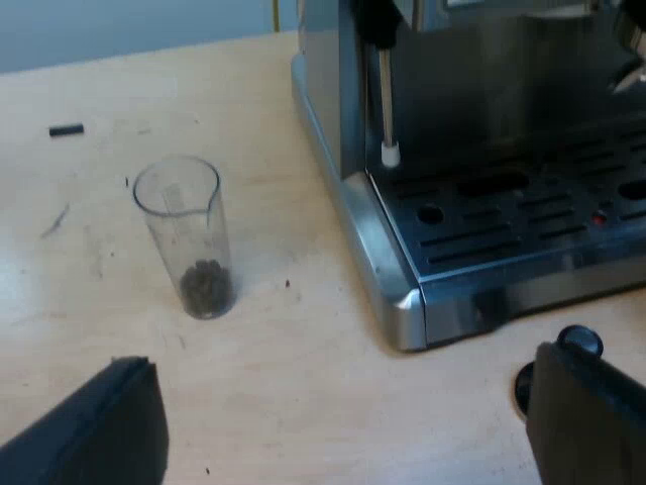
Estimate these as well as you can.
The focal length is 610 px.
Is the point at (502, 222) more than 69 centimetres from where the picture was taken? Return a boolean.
False
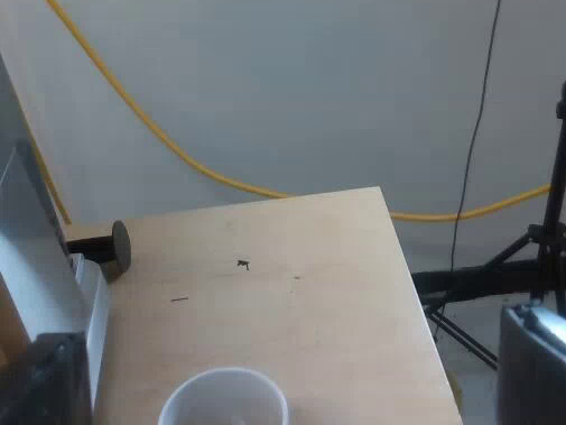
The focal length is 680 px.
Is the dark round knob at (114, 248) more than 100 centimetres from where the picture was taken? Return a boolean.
False
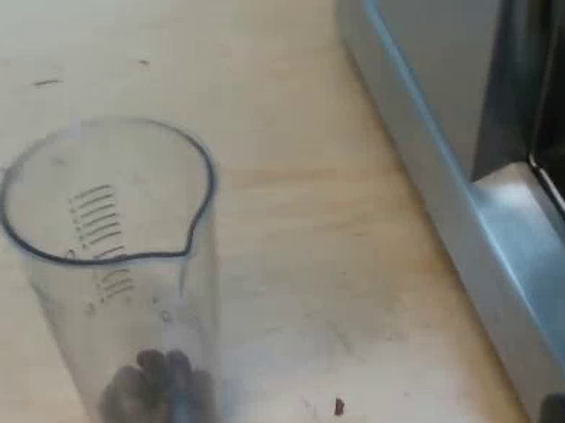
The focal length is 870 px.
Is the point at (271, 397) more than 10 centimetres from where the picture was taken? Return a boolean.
True
